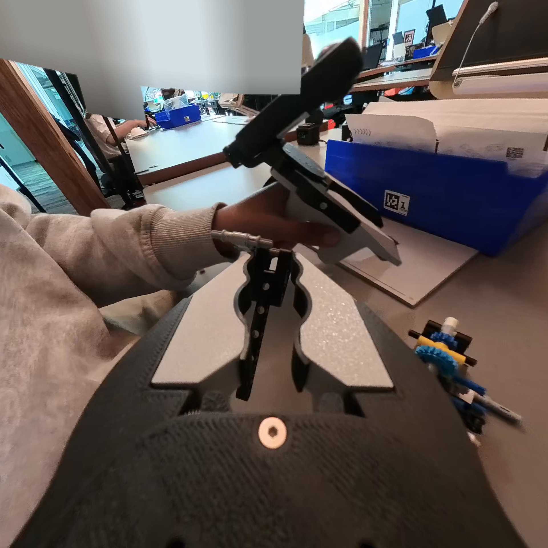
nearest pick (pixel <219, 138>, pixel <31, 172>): Pixel <219, 138>.
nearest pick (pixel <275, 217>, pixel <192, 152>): Pixel <275, 217>.
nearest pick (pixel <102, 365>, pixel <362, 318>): Pixel <362, 318>.
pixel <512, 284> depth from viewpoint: 0.231 m.
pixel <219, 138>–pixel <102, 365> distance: 1.045 m.
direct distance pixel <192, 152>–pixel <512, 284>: 0.939 m.
